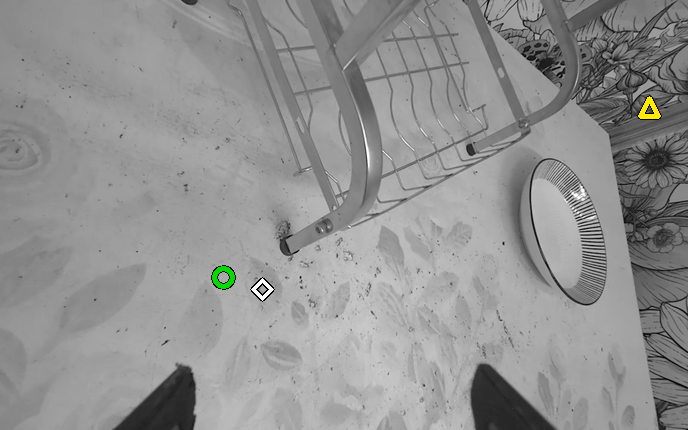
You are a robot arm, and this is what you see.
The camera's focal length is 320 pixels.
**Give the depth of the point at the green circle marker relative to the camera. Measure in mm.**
244 millimetres.

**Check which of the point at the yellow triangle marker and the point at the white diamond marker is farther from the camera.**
The point at the yellow triangle marker.

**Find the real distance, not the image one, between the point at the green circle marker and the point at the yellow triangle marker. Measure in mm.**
957 millimetres.

